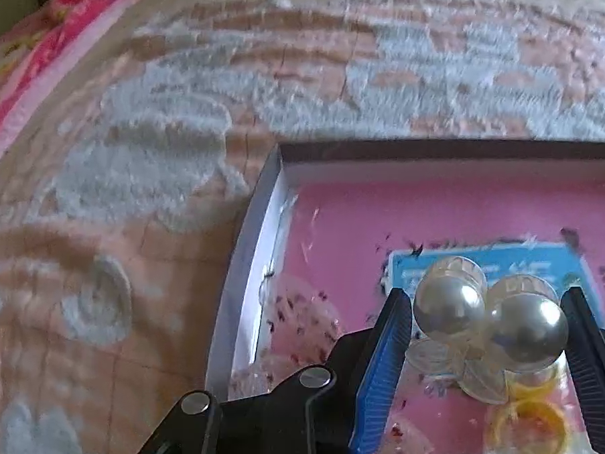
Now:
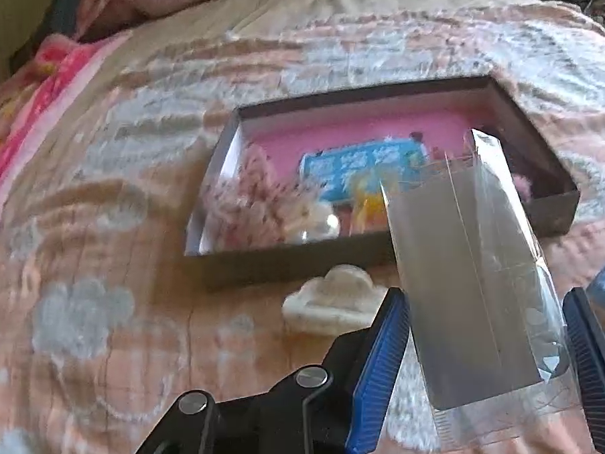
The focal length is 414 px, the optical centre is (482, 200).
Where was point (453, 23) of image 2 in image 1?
[573, 28]
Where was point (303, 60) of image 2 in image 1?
[378, 54]
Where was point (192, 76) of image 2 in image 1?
[220, 55]
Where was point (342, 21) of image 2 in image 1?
[430, 1]
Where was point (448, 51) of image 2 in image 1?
[579, 73]
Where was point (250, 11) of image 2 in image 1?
out of view
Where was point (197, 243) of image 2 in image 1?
out of view
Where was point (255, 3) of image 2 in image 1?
out of view
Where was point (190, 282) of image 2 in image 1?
out of view
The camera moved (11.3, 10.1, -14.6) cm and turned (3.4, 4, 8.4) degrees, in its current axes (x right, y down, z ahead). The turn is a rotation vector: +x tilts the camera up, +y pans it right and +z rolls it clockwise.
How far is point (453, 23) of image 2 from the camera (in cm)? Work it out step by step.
Same point in image 1: (573, 28)
Lens distortion: too large to triangulate
Estimated depth ≈ 72.5 cm
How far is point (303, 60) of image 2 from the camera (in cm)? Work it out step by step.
Same point in image 1: (378, 54)
Lens distortion: too large to triangulate
Estimated depth ≈ 56.8 cm
